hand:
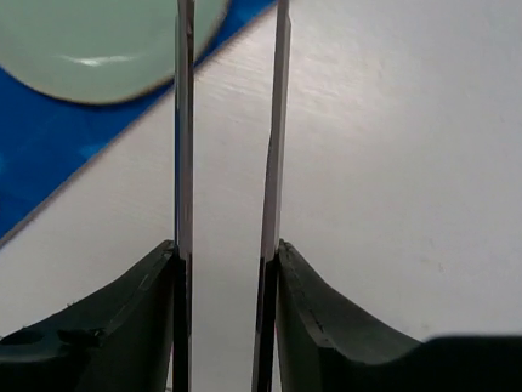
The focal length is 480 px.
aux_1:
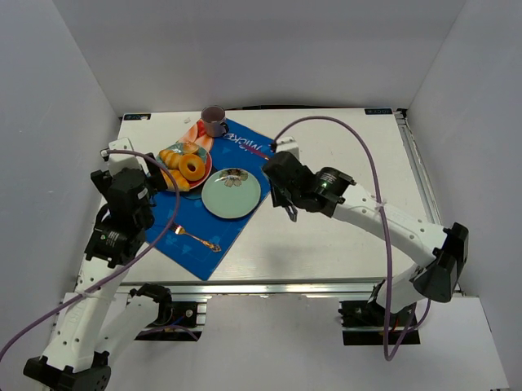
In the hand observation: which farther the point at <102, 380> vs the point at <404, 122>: point at <404, 122>
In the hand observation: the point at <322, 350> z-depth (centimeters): 6.6
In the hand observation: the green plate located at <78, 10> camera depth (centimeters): 33.8
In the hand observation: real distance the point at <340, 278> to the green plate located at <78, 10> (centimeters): 27.7
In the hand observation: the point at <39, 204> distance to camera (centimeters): 35.6
